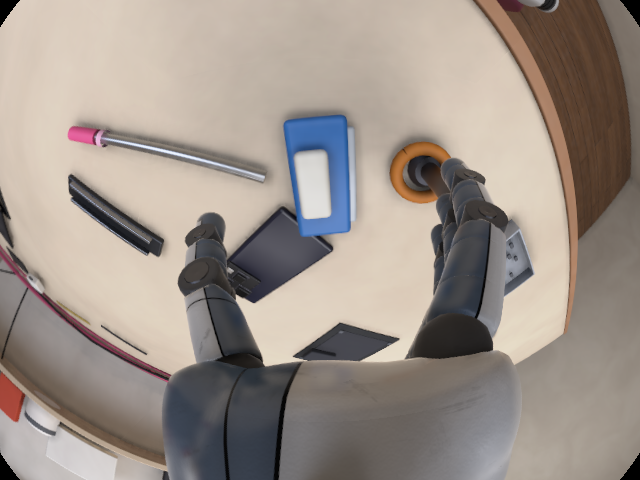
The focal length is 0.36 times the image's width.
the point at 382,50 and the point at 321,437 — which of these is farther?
the point at 382,50

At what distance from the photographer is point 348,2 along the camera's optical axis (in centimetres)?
10.3

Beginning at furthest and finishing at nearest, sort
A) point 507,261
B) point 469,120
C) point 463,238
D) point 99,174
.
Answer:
point 507,261 → point 99,174 → point 469,120 → point 463,238

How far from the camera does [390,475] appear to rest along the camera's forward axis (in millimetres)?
17

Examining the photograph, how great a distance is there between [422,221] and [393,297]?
0.131 m

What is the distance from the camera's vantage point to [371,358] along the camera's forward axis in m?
0.462

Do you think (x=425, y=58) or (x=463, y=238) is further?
(x=425, y=58)

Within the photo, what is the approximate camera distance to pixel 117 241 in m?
0.256

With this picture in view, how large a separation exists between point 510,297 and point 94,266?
812 millimetres

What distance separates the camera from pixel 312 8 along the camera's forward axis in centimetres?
10.8

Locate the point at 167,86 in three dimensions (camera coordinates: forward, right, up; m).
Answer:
(0.139, -0.132, 0.133)

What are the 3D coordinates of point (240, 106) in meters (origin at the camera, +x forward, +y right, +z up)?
(0.158, -0.064, 0.108)

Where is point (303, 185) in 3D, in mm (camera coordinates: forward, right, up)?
(178, -13, 43)

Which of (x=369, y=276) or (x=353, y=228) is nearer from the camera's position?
(x=353, y=228)

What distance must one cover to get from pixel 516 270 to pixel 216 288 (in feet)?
1.327

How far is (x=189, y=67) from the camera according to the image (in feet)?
0.432

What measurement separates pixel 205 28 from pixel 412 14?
159mm

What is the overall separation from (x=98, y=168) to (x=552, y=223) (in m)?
0.616

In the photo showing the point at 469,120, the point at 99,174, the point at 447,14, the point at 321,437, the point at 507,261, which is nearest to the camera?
the point at 321,437

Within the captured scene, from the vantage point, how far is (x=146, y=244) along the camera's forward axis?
24.5 cm

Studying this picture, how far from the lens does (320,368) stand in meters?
0.037

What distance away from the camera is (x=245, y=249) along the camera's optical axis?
246mm

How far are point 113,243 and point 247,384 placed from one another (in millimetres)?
383
